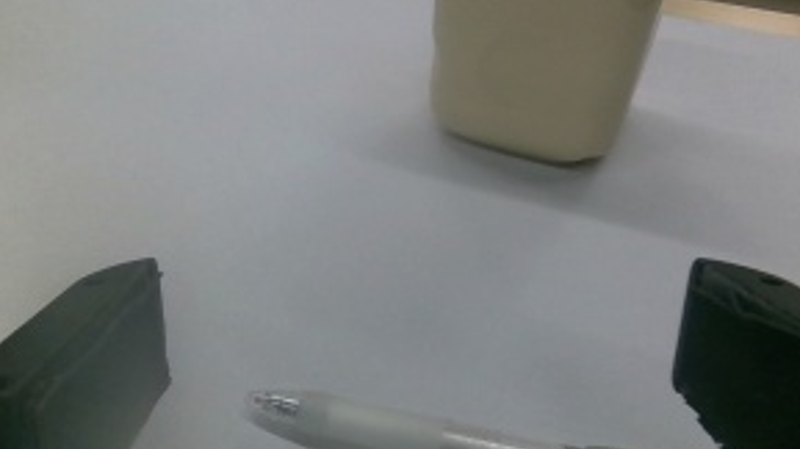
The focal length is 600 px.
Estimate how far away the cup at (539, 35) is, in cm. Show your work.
Real size: about 7.8 cm
Endpoints: (434, 32), (650, 39)
Size in pixels = sqrt((650 - 434)^2 + (39 - 32)^2) = 216 px
Distance from the camera = focal length * real size / size in pixels = 600 * 7.8 / 216 = 21.7 cm
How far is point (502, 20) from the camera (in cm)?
21.9
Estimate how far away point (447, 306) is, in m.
0.197
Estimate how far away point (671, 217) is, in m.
0.230
